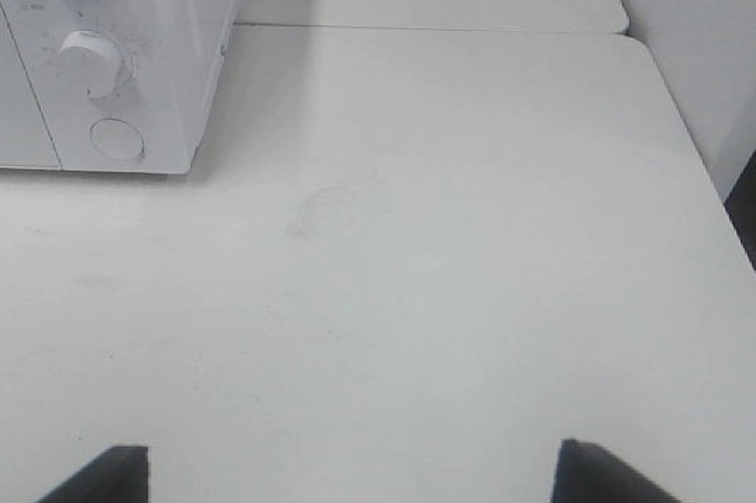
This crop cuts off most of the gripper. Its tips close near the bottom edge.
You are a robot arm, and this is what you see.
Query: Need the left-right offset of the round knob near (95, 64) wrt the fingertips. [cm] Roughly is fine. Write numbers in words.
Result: left by fifteen centimetres
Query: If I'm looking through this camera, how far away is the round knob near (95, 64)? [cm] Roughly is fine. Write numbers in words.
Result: forty-two centimetres
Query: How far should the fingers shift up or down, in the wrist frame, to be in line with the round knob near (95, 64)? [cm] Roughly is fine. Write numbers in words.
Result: up by six centimetres
